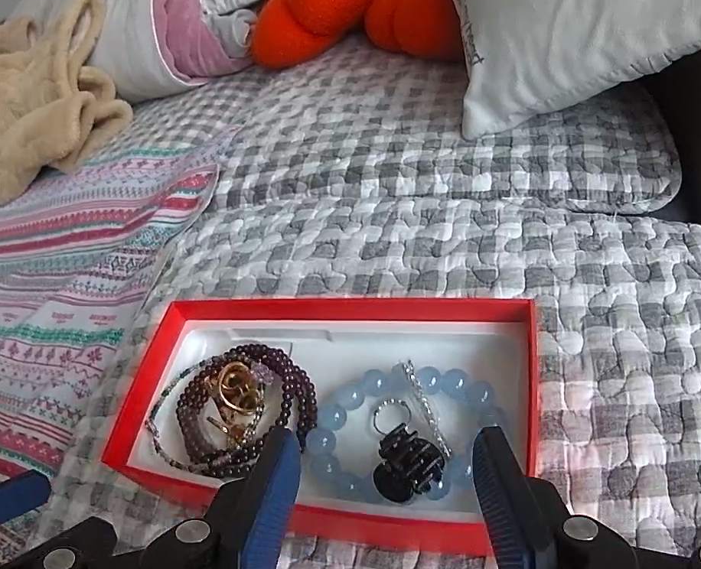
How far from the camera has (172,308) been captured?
238 mm

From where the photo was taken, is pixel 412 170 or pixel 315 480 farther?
pixel 412 170

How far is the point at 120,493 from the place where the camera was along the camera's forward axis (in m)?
0.231

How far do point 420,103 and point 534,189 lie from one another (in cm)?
19.3

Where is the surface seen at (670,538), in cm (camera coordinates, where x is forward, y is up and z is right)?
(14.4, -10.7, 13.5)

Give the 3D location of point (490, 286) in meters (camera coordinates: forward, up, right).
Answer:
(0.266, -0.001, 0.082)

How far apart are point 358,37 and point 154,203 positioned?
462 mm

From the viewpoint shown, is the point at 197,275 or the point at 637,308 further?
the point at 197,275

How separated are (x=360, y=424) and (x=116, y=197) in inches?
20.94

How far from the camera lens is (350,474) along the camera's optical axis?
0.545 ft

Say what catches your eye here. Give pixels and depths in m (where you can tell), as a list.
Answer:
- pale blue bead bracelet (464, 388)
- ring (373, 421)
- red box (509, 369): 0.179 m

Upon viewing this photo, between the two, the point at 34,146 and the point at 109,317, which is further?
the point at 34,146

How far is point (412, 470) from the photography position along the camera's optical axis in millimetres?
144

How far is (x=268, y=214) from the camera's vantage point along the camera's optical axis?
0.381 meters

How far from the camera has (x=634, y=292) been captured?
234 mm

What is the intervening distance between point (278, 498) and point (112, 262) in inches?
17.63

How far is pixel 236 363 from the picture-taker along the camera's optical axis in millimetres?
207

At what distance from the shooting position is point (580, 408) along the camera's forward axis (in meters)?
0.200
